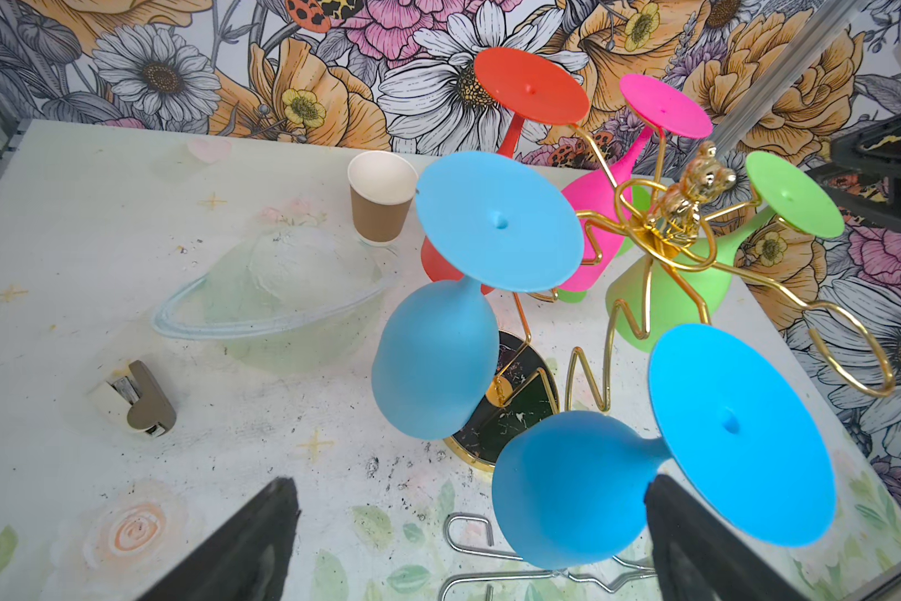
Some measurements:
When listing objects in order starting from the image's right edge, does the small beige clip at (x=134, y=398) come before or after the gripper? after
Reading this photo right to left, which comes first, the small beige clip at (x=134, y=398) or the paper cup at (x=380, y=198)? the paper cup
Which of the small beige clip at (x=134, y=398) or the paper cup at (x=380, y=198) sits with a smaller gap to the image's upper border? the paper cup
